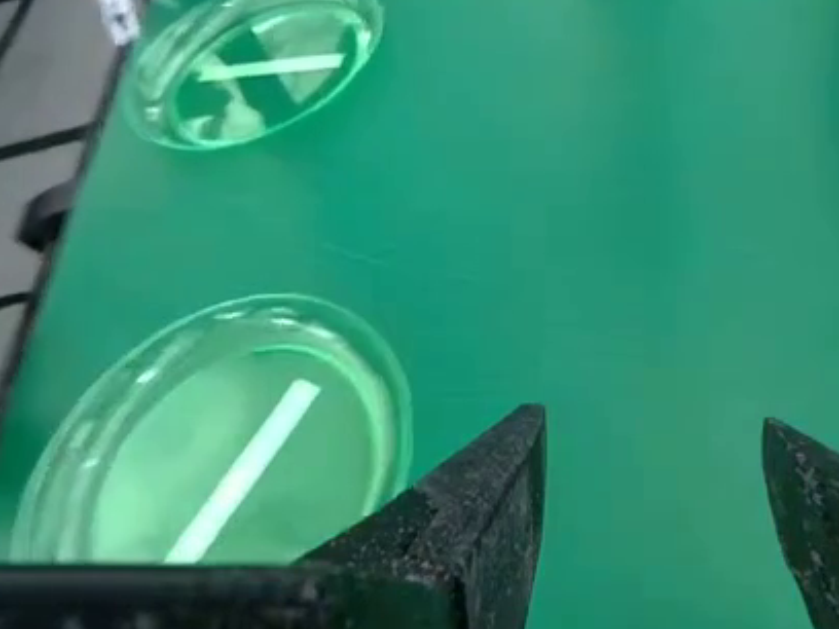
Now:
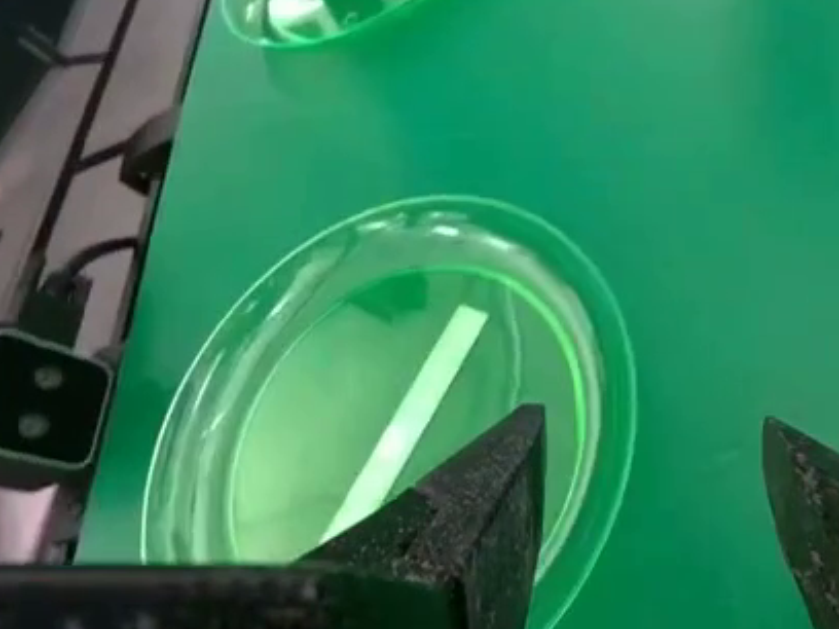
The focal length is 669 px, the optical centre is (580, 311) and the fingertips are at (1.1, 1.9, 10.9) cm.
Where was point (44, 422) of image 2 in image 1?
out of view
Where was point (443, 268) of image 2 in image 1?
[281, 352]
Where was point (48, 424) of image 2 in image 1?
out of view
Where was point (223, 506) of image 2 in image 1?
[89, 535]
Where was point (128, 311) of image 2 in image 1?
[13, 362]
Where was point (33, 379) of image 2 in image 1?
out of view
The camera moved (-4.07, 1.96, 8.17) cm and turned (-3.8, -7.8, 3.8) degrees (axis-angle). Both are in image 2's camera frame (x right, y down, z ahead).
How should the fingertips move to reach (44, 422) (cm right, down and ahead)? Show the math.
In image 1: out of view, so can't triangulate
Depth ≈ 21.5 cm
Right of the camera ≈ -17.5 cm
Down from the camera ≈ 3.6 cm
From the fingertips = (right, down, depth) - fingertips = (-17.5, 3.6, 21.5) - (1.1, 1.9, 10.9) = (-18.6, 1.7, 10.6) cm
Would the fingertips close on that exact spot? no
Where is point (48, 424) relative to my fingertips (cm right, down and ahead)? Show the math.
In image 1: out of view, so can't triangulate
Depth ≈ 21.6 cm
Right of the camera ≈ -17.4 cm
Down from the camera ≈ 3.7 cm
From the fingertips = (right, down, depth) - fingertips = (-17.4, 3.7, 21.6) - (1.1, 1.9, 10.9) = (-18.5, 1.8, 10.7) cm
Would the fingertips close on that exact spot? no
